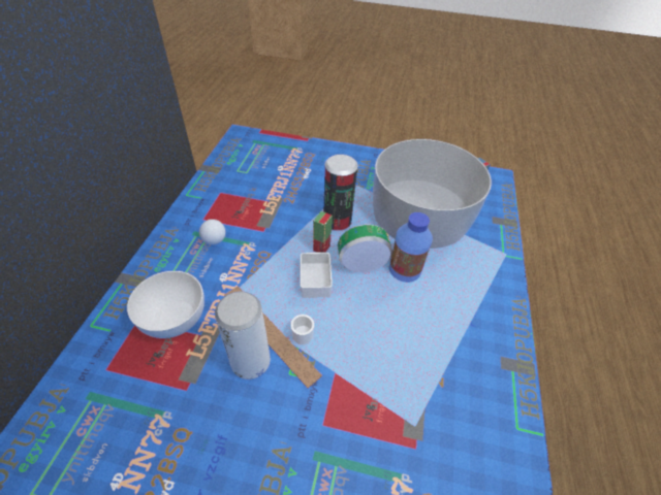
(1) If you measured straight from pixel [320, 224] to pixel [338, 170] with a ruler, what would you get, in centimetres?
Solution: 8.9
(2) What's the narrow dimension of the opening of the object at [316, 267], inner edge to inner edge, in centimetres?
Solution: 4.5
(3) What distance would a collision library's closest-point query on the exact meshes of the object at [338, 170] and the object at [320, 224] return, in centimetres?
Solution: 3.3
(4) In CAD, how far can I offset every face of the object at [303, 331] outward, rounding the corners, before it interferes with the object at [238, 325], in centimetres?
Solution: 3.9
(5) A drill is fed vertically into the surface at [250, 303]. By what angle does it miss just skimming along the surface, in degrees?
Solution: 88
